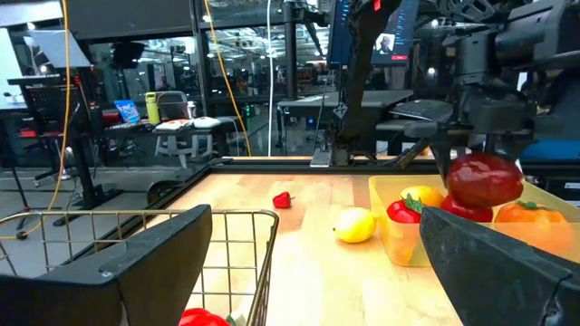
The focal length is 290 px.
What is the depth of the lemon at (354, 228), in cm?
43.1
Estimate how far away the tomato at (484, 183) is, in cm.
37.8
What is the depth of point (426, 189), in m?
0.49
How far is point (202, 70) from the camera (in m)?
3.16
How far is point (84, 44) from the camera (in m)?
3.21
